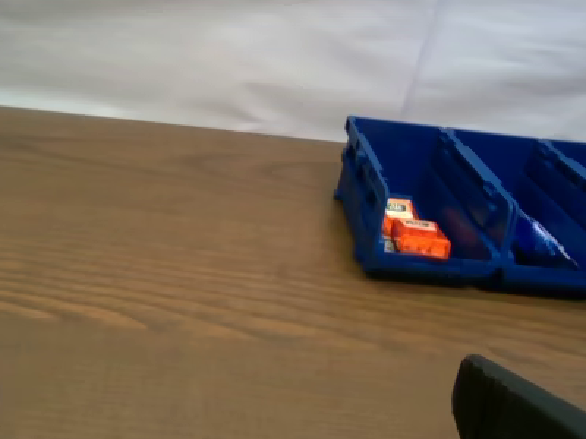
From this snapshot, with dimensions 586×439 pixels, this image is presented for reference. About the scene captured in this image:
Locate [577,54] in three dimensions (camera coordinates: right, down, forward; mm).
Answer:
(327, -193, 606)

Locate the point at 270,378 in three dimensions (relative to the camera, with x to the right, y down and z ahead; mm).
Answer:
(-15, 99, 299)

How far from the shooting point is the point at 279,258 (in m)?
0.403

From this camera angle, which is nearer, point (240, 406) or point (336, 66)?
point (240, 406)

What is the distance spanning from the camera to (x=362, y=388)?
30.9 cm

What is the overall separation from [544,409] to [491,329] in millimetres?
327

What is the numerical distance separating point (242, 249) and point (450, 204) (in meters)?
0.192

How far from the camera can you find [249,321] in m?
0.335

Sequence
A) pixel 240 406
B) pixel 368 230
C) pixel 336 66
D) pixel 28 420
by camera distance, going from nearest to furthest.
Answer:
pixel 28 420 → pixel 240 406 → pixel 368 230 → pixel 336 66

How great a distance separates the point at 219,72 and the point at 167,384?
0.403 meters

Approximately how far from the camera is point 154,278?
351 mm

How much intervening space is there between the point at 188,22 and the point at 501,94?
1.280 feet

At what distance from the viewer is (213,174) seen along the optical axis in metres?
0.501

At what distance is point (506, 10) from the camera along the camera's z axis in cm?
56.7

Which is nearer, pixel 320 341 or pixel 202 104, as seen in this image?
pixel 320 341

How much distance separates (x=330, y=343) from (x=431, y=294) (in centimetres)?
11.1

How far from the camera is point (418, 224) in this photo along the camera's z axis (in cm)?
41.1

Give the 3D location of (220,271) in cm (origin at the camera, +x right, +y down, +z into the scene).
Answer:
(-5.8, 4.1, 37.3)

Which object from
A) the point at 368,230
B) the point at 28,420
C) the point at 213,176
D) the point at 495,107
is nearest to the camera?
the point at 28,420

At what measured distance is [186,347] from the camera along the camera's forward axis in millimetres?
304

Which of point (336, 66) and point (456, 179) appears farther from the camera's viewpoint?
point (336, 66)

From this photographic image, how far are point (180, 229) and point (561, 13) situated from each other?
1.610ft

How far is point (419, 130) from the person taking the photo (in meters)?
0.495
